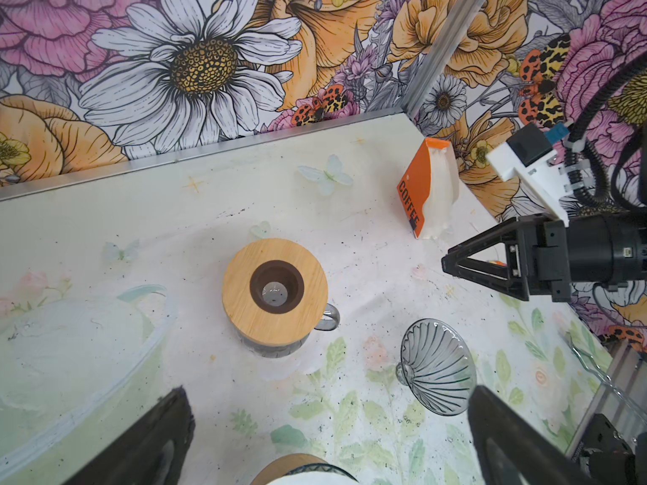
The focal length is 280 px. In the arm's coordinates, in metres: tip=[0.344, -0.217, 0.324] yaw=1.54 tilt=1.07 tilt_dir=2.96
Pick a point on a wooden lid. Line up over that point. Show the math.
Wooden lid: at (269, 260)
Where the gripper would land: (259, 435)
Offset right in the picture ~ -0.017 m, after correcting for the viewing angle (in raw pixels, the point is right of the landing spot)
Offset up in the picture ~ 0.163 m
Picture right, in the arm's axes = (cos(yaw), sin(yaw)) = (cos(1.54), sin(1.54)) = (0.031, 1.000)
Picture up, in the arm's axes = (-sin(yaw), cos(yaw)) = (-1.000, 0.031)
Move = offset right * picture right + offset up * picture up = -0.017 * (0.031, 1.000) + 0.163 * (-1.000, 0.031) = (-0.164, -0.012) m
Goal = tip + move = (0.344, -0.217) + (-0.164, -0.012) = (0.180, -0.229) m
Length of the move = sqrt((-0.164)**2 + (-0.012)**2) = 0.164 m
Already lined up (within 0.02 m)? 0.164 >= 0.02, so no
